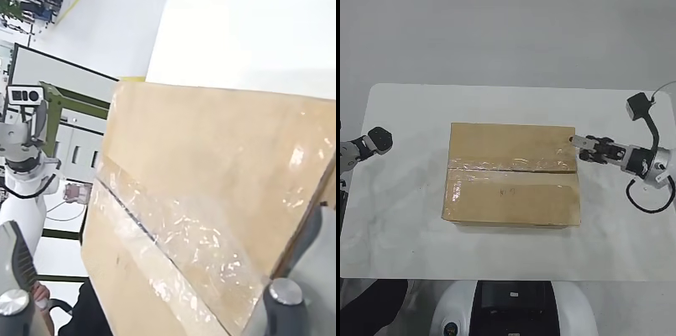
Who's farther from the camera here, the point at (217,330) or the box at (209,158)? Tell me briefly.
The box at (209,158), I'd say.

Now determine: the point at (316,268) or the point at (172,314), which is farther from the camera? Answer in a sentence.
The point at (172,314) is more distant.

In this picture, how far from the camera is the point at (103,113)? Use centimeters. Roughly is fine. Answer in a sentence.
I'd say 99 cm.

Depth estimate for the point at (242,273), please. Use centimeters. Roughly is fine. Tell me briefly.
16 cm or so.

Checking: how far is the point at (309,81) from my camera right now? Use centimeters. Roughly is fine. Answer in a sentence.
It's 34 cm away.

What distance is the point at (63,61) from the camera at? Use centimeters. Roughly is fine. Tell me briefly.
Around 172 cm.

